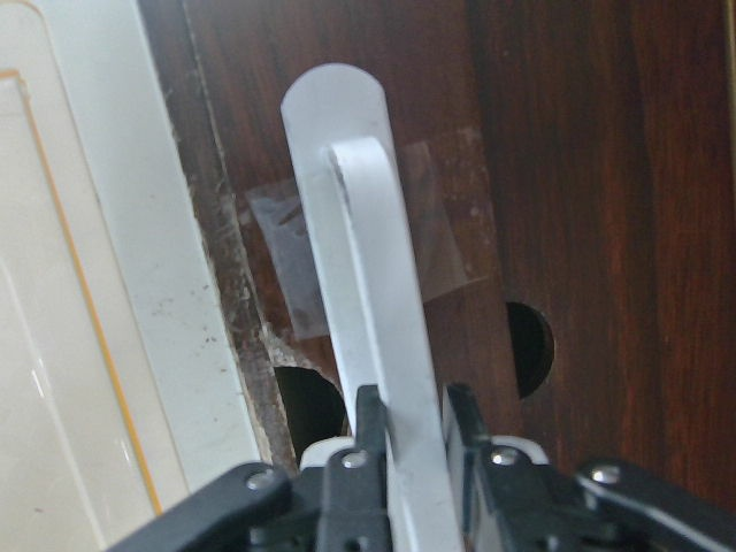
Please tell me the depth of the spot at [76, 304] as seen from the camera. Report lengths in millimetres. Roughly is fine.
=> 174 mm
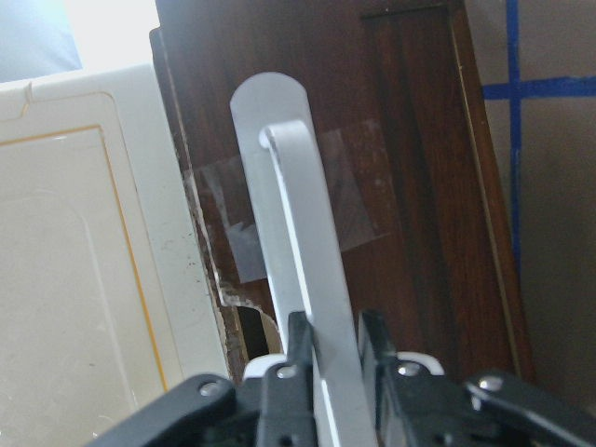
Please tell me the depth of the spot at [32, 280] as seen from the camera. Report lengths in millimetres. Roughly is fine.
=> 257 mm
